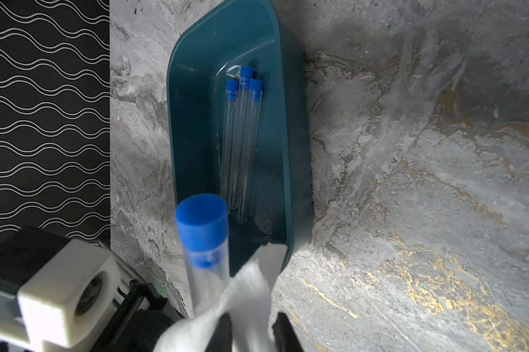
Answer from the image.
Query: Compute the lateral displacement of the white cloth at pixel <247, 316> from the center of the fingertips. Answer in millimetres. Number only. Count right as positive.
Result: -3
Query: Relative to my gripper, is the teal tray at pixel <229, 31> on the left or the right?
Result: left
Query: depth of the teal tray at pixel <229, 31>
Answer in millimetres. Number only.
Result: 264
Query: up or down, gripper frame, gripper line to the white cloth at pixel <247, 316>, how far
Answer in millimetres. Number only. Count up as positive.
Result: 12
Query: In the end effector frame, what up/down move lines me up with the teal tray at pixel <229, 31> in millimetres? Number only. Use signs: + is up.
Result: 108
